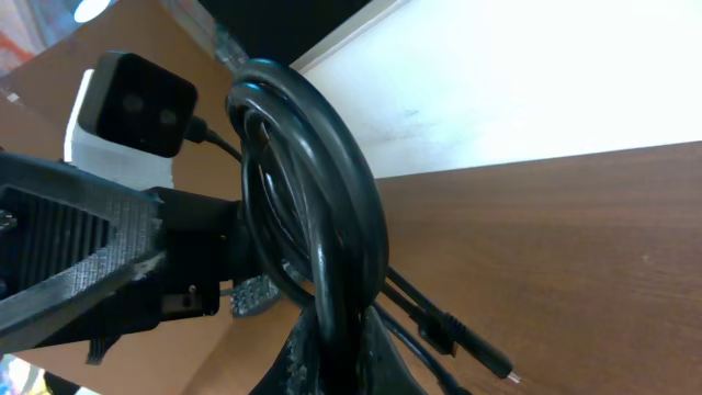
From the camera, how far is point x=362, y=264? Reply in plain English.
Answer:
About 7.8cm.
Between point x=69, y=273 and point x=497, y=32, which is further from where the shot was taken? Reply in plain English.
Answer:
point x=497, y=32
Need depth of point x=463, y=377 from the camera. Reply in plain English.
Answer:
Roughly 46.9cm.
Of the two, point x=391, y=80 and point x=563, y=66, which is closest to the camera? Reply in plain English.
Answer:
Point x=563, y=66.
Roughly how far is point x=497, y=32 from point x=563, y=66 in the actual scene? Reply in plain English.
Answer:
Around 10.4cm, point to point.
